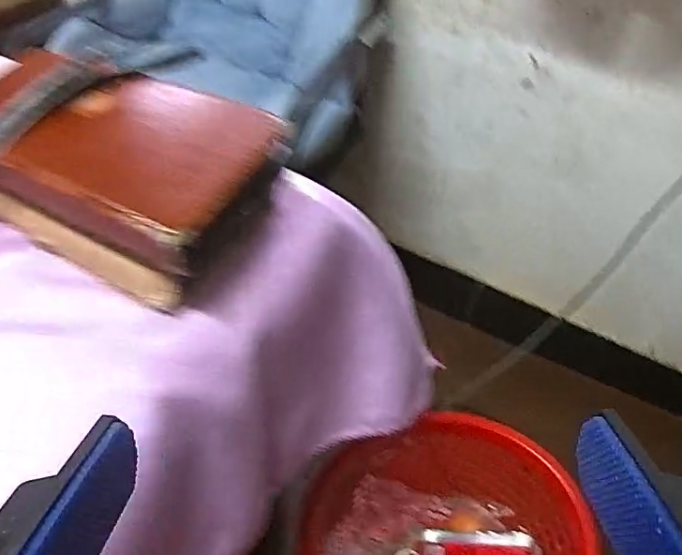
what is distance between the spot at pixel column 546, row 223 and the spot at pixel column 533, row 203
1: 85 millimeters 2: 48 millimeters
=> 2
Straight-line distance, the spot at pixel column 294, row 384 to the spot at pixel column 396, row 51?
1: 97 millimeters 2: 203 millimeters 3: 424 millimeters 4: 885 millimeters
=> 4
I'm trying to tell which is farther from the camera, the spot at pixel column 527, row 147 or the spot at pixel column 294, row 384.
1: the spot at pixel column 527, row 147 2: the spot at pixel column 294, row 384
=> 1
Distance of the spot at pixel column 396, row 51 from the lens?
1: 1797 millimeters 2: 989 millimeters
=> 2
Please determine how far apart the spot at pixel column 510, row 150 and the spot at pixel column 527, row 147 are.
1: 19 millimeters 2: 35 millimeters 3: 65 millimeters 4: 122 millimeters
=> 2
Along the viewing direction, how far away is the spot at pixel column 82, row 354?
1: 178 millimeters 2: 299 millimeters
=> 1
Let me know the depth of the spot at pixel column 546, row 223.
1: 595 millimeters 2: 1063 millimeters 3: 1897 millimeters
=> 2
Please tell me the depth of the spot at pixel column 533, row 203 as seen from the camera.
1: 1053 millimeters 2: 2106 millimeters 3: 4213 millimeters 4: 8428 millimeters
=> 1
